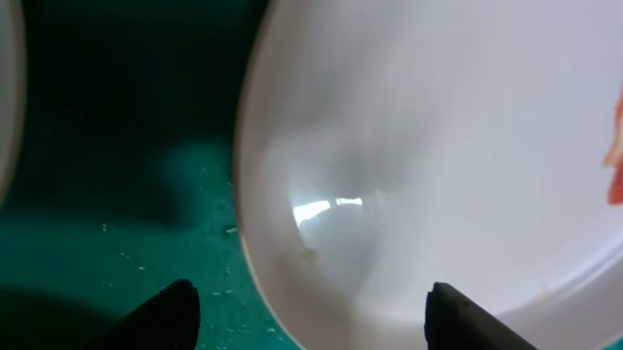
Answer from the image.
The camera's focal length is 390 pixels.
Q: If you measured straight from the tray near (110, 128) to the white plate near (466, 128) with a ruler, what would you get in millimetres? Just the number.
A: 103
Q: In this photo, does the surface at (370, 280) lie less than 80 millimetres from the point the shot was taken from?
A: no
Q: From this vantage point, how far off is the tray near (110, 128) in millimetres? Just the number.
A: 97
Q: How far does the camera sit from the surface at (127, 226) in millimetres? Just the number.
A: 108
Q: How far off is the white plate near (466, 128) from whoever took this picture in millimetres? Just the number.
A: 120
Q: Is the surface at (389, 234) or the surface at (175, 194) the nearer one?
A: surface at (175, 194)
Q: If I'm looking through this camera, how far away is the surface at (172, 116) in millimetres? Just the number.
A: 99
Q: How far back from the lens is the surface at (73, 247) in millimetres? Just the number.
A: 108
